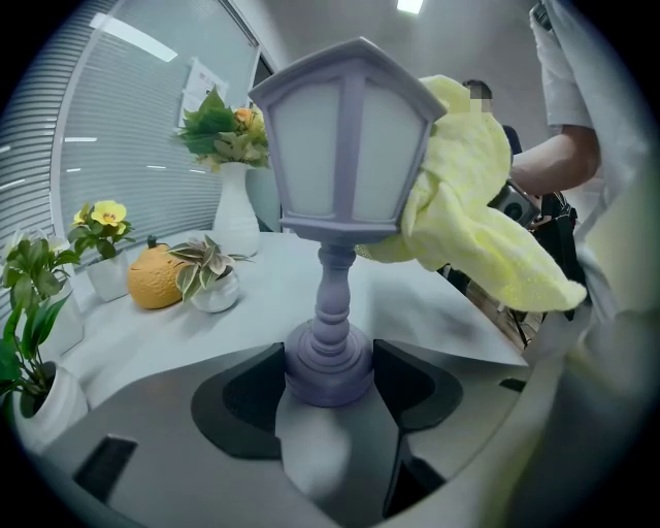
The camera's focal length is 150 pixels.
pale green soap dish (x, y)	pale green soap dish not visible
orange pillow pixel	orange pillow not visible
point column 198, row 205 depth (from camera)	0.692m
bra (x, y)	not in frame
camera range to the small lavender lantern-style lamp at column 345, row 155	0.039m
